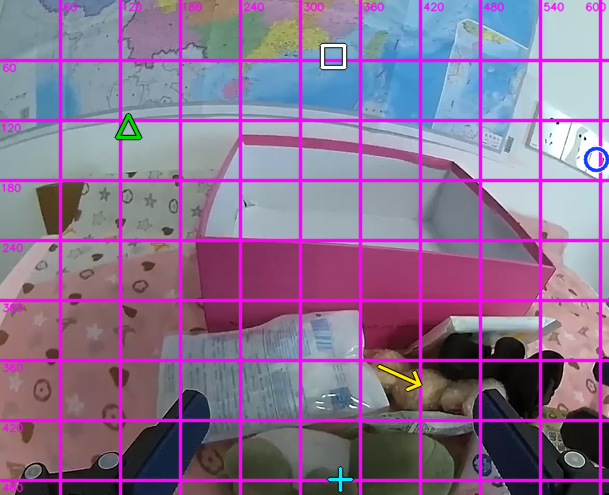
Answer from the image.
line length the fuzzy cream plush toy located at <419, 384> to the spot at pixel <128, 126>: 47.6 cm
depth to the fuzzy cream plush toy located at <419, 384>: 18.5 cm
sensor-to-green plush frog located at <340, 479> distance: 11.6 cm
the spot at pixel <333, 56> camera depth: 36.3 cm
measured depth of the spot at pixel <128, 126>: 39.2 cm
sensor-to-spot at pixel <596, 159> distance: 41.1 cm
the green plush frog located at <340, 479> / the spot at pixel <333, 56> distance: 43.3 cm
